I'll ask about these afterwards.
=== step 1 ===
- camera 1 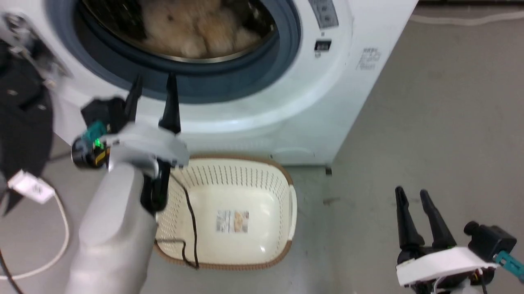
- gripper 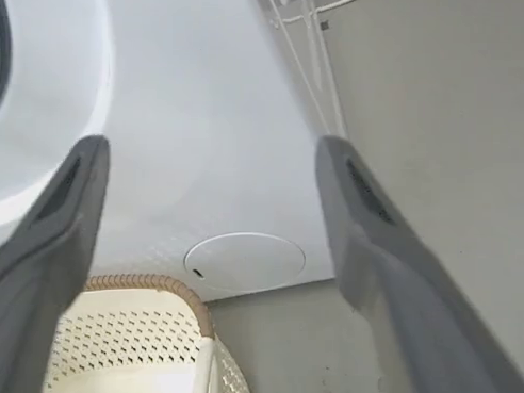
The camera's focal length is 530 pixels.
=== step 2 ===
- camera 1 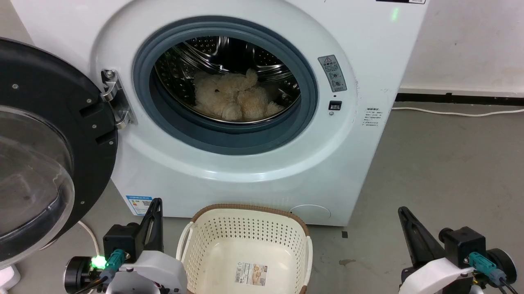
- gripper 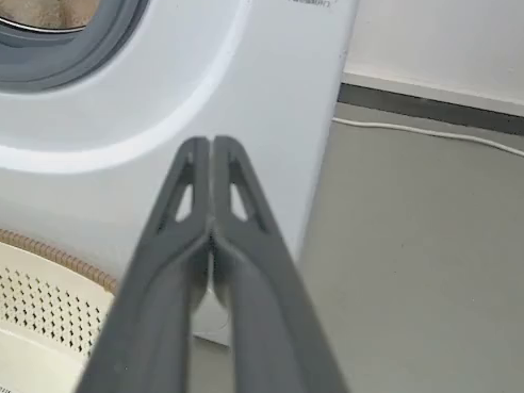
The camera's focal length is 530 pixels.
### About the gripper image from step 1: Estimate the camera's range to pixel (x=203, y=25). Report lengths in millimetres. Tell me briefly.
Its depth is about 293 millimetres.

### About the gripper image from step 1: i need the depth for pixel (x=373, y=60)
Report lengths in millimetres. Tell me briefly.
Somewhere near 749 millimetres.

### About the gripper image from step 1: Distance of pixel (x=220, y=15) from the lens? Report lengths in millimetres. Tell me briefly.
288 millimetres from the camera.

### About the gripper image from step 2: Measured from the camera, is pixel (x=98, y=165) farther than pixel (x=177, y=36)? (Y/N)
Y.

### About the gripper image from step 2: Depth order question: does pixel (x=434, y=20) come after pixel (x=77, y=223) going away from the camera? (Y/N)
Y.

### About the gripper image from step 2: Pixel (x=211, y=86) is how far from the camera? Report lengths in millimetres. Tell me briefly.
It's 362 millimetres away.

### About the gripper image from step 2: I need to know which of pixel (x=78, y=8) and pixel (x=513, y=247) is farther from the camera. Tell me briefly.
Pixel (x=513, y=247) lies farther out.

